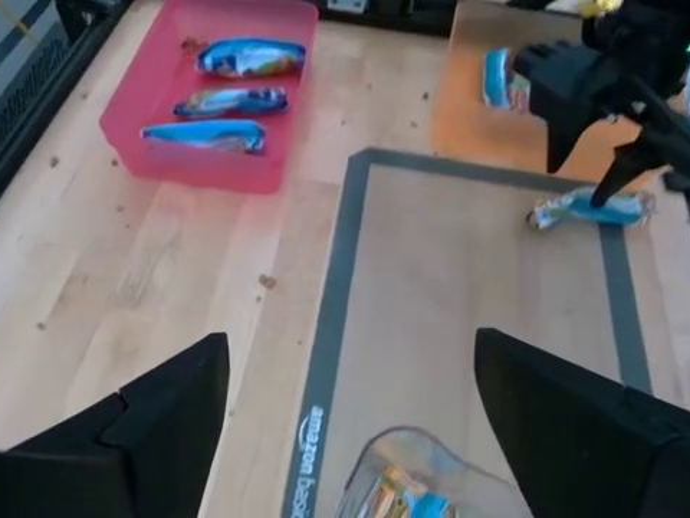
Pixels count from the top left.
In terms of distance to the camera, which is greater: the spot at (247,479) or the spot at (173,36)? the spot at (173,36)
In terms of distance to the camera, which is greater: the spot at (332,255) or the spot at (371,419)? the spot at (332,255)
In terms of distance to the camera, which is greater: the spot at (515,334) or the spot at (479,69)? the spot at (479,69)
So how far away from us is the spot at (371,331) in this picture? (Unit: centimetres) around 42.4 cm
Distance from the spot at (173,36) to the spot at (515,334)? (Unit: centimetres) around 52.1 cm
